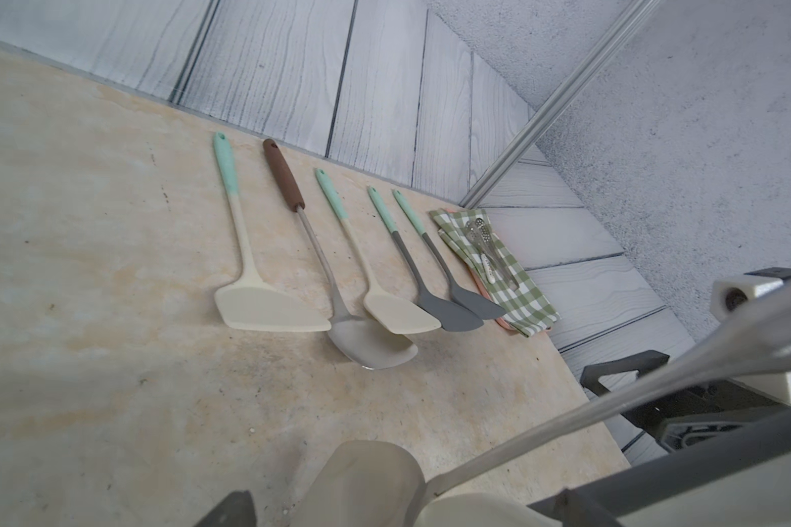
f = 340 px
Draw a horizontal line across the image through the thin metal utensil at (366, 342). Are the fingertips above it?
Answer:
No.
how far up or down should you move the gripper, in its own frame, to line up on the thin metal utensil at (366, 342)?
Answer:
Move 11.3 centimetres down.
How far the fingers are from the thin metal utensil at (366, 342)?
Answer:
Around 28.2 centimetres, I'd say.
